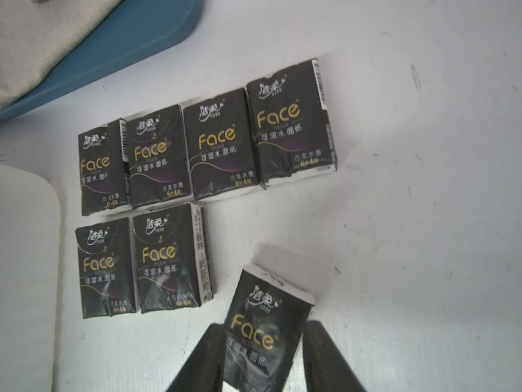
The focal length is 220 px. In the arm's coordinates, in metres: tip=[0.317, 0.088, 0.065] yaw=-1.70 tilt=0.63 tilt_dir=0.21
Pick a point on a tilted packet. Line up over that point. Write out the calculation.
Tilted packet: at (273, 298)
Where the gripper would land: (261, 306)
Offset right in the picture ≈ 0.007 m
Offset up in the picture ≈ 0.005 m
Picture right, in the arm's axes = (cos(yaw), sin(yaw)) = (cos(-1.70), sin(-1.70)) = (-0.129, -0.992)
Picture up, in the arm's axes = (-sin(yaw), cos(yaw)) = (0.992, -0.129)
Move = offset right × picture right + offset up × picture up = 0.007 × (-0.129, -0.992) + 0.005 × (0.992, -0.129) = (0.004, -0.008) m
Target = tip + move = (0.317, 0.088) + (0.004, -0.008) = (0.321, 0.080) m
Distance to move = √(0.004² + (-0.008)²) = 0.009 m
Lined up already (within 0.02 m)? 0.009 < 0.02, so yes
